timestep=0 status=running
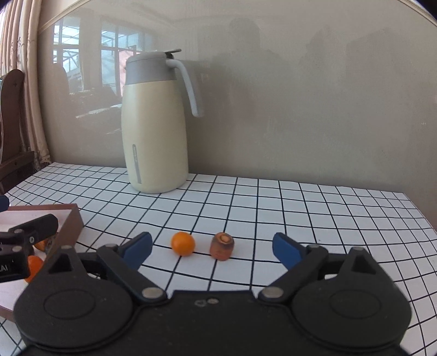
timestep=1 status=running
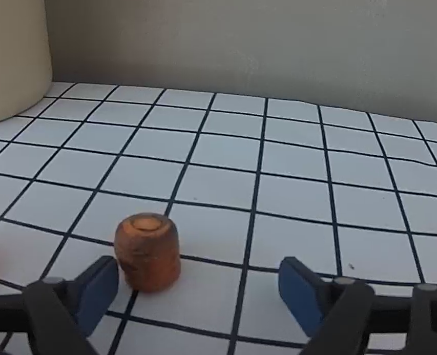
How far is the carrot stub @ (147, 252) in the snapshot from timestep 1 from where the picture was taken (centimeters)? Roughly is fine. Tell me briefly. 14 cm or so.
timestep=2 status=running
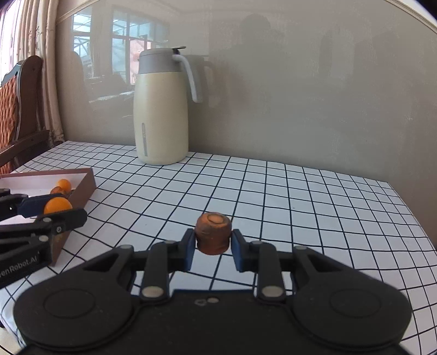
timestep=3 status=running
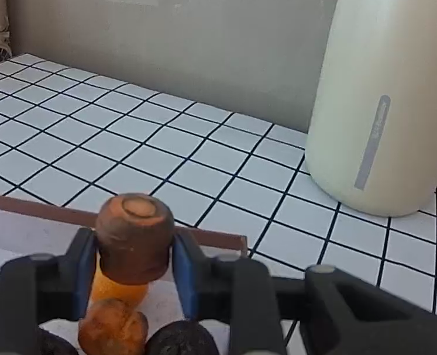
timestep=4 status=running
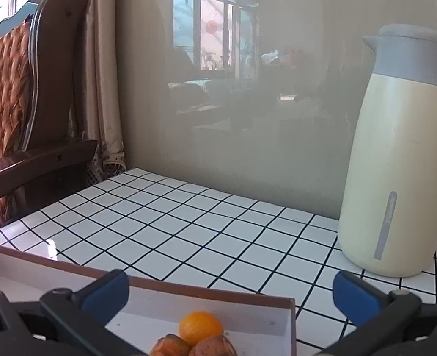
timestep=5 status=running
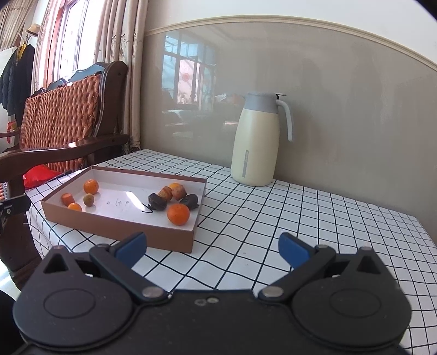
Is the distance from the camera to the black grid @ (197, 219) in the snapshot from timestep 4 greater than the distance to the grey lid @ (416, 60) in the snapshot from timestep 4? yep
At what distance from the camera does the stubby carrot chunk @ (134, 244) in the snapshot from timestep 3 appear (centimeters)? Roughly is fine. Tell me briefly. Around 13 cm.
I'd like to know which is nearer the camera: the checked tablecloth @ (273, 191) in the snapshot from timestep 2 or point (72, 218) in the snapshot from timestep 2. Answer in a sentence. Point (72, 218) in the snapshot from timestep 2 is in front.
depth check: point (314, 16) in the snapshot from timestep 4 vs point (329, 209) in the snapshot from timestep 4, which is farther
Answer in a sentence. My answer is point (329, 209) in the snapshot from timestep 4.
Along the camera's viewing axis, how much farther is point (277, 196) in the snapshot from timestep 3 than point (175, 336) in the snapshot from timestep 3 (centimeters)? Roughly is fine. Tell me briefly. Something like 16 cm.
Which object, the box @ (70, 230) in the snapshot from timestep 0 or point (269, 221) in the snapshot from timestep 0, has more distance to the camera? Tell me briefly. Point (269, 221) in the snapshot from timestep 0, I'd say.
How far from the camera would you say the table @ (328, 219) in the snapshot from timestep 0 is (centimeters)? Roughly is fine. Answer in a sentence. The table @ (328, 219) in the snapshot from timestep 0 sits about 31 cm away.
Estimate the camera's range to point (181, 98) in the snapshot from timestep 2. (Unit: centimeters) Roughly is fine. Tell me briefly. Approximately 42 cm.
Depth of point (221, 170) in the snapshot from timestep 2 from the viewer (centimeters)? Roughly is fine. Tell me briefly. Maybe 46 cm.
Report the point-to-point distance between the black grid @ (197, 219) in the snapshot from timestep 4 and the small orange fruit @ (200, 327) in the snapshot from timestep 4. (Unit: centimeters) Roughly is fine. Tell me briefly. approx 23 cm
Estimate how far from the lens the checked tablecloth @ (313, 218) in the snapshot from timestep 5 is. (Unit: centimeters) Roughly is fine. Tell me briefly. 44 cm, roughly.
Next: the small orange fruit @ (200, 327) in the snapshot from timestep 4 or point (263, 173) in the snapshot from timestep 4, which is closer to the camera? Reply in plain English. Going with the small orange fruit @ (200, 327) in the snapshot from timestep 4.
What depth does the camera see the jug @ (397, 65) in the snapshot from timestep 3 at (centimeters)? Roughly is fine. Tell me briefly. 29 cm from the camera.
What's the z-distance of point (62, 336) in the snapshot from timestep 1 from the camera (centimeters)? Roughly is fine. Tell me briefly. Looks like 7 cm.
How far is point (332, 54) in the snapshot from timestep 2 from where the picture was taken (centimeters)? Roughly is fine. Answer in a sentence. I'd estimate 35 cm.
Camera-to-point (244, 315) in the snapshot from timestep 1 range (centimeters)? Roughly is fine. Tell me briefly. Roughly 16 cm.
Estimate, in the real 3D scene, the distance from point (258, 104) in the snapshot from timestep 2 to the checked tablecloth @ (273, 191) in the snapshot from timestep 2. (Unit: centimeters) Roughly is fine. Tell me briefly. approx 23 cm
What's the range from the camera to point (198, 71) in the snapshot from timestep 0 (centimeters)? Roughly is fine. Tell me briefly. Estimated at 40 cm.
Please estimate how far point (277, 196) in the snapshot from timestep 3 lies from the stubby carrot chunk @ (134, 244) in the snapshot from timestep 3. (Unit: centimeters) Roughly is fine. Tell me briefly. Close to 25 cm.
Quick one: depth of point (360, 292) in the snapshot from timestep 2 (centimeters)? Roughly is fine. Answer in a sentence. It's roughly 5 cm from the lens.
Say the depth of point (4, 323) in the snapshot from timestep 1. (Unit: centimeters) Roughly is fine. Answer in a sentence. It's about 8 cm away.
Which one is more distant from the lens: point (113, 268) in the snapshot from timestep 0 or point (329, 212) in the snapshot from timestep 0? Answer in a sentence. Point (329, 212) in the snapshot from timestep 0 is the more distant one.
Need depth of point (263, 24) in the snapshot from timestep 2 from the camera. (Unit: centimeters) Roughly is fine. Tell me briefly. 37 cm.
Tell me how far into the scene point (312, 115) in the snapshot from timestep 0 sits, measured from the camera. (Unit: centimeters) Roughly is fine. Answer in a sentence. It's roughly 39 cm from the lens.
